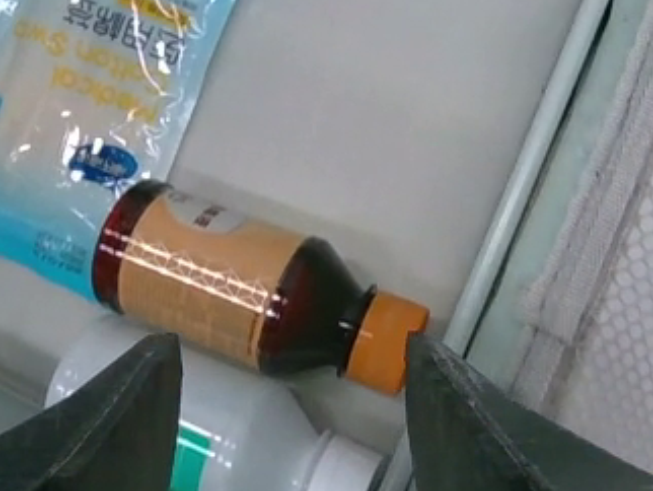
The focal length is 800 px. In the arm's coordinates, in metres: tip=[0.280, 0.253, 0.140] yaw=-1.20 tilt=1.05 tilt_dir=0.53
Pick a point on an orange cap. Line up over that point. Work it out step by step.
Orange cap: pixel (376, 364)
Where the gripper would land: (366, 362)
Error right in the image ≈ 0.002 m
Error up in the image ≈ -0.001 m
Image right, in the arm's axes = (cos(yaw), sin(yaw)) = (cos(-1.20), sin(-1.20)) = (0.362, -0.932)
Image up, in the arm's axes = (-sin(yaw), cos(yaw)) = (0.932, 0.362)
Move = error right · image right + error up · image up = 0.002 · (0.362, -0.932) + (-0.001) · (0.932, 0.362) = (0.000, -0.002) m
Target = tip + move = (0.280, 0.253) + (0.000, -0.002) = (0.280, 0.251) m
Distance to move = √(0.000² + (-0.002)²) = 0.002 m
Already lined up (within 0.02 m)? 0.002 < 0.02, so yes
